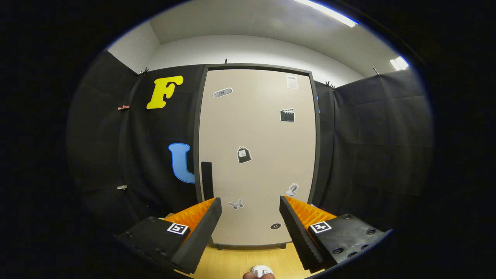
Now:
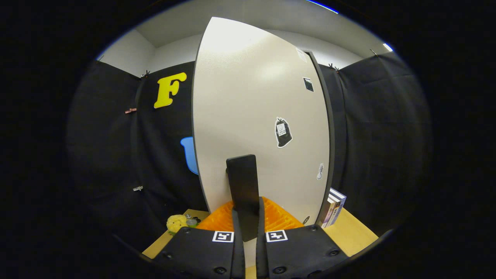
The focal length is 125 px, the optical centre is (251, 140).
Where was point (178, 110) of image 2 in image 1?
[169, 114]
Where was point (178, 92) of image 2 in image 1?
[172, 96]
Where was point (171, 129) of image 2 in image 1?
[161, 132]
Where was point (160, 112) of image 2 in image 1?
[151, 114]
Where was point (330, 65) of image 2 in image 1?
[327, 83]
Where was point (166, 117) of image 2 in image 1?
[157, 120]
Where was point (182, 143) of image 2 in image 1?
[170, 149]
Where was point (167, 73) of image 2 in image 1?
[166, 74]
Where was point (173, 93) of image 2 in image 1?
[168, 96]
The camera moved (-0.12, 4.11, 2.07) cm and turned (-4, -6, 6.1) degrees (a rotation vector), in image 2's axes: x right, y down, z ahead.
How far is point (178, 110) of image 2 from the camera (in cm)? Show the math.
Same point in image 1: (169, 114)
Lens distortion: too large to triangulate
Estimated depth: about 73.1 cm
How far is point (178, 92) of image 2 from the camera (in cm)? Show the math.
Same point in image 1: (172, 96)
Lens distortion: too large to triangulate
Estimated depth: about 72.5 cm
